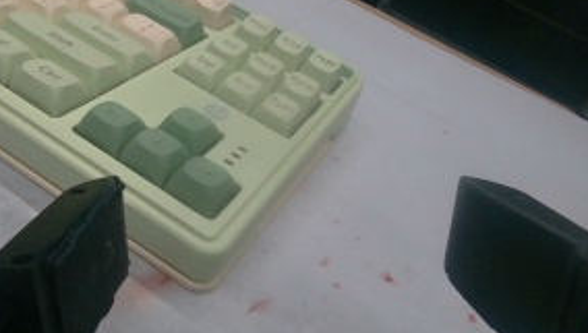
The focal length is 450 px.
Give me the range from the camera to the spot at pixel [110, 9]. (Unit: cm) I'd estimate 19.5 centimetres.
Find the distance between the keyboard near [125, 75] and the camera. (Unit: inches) It's 6.8 inches away.
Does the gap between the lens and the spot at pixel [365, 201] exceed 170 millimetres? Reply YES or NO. YES
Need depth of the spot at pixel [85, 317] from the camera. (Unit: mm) It's roughly 72 millimetres from the lens.
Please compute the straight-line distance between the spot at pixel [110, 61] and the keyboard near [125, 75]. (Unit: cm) That's roughly 0.8 centimetres.
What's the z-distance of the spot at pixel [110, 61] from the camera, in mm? It's 166 millimetres away.
